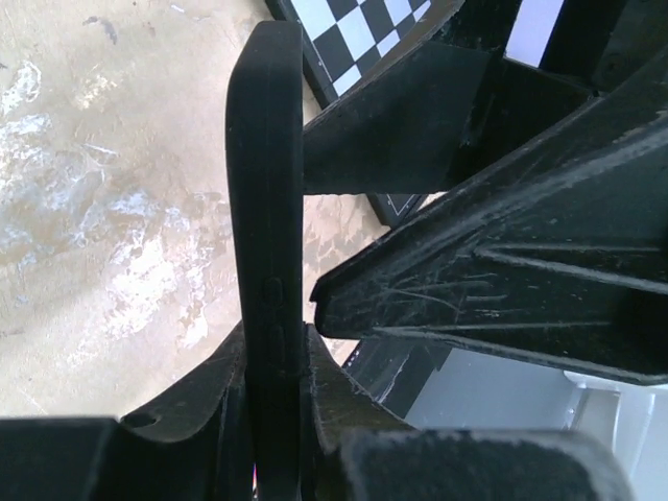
[request] Range to the point at [32, 69]? Reply in plain English.
[reply] I'd estimate 9.5 inches.
[request] Is the point at [481, 268] nearer the camera than the point at [41, 307] is? Answer yes or no.
[reply] yes
[request] How far does the point at [531, 100] lie from the point of view of this shot? Reply in plain English.
[reply] It's roughly 5.8 inches from the lens.
[request] Is the point at [488, 136] or is the point at [77, 116] the farther one from the camera? Reply in plain English.
[reply] Looks like the point at [77, 116].
